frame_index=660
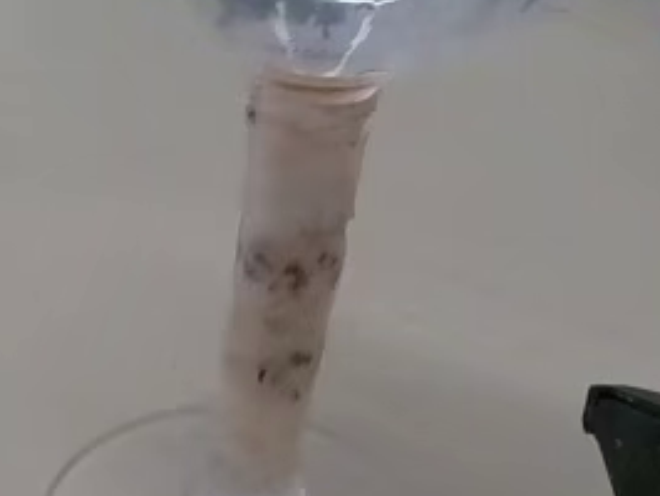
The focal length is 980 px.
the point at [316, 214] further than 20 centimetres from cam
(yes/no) No
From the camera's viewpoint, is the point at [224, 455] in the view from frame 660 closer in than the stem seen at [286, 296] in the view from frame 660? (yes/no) No
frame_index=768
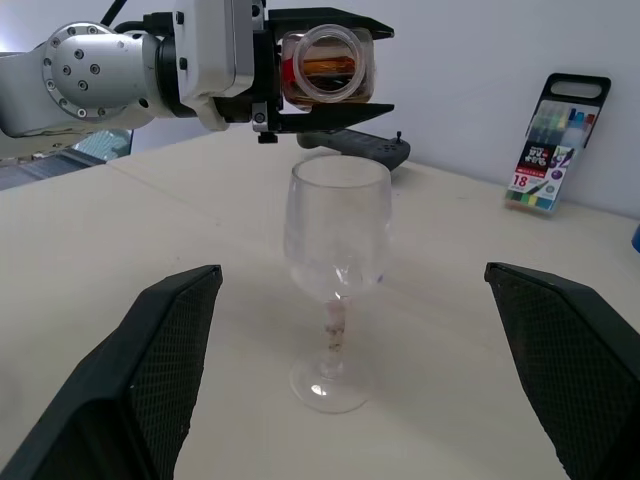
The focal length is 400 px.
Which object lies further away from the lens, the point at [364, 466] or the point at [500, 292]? The point at [364, 466]
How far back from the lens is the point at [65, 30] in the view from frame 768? 24.5 centimetres
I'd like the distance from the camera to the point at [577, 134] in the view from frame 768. 56.5 centimetres
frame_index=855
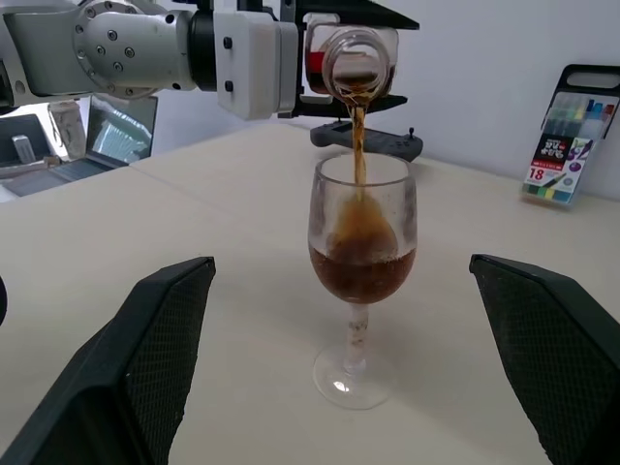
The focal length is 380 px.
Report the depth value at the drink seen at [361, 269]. 23.4 centimetres
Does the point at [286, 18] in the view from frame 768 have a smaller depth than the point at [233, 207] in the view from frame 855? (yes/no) Yes
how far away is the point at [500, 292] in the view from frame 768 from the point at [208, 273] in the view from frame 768 7.3 centimetres
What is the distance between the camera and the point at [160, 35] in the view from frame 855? 23.2 centimetres
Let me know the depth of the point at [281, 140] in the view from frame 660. 12.4 centimetres
